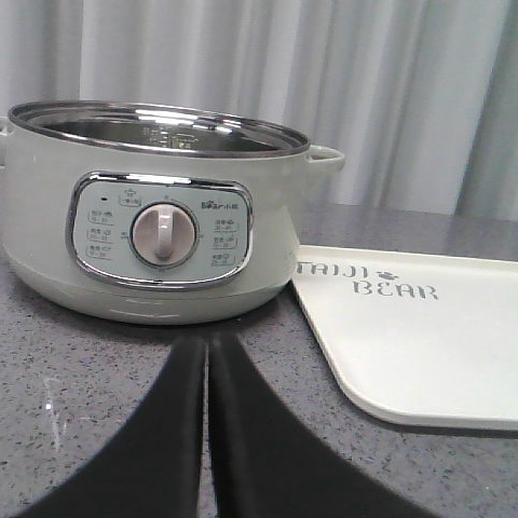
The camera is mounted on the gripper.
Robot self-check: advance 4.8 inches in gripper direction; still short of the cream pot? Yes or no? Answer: yes
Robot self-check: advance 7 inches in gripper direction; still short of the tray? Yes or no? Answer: yes
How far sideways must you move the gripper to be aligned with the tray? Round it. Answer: right: 7 inches
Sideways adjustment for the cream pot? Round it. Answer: left: 1 inch
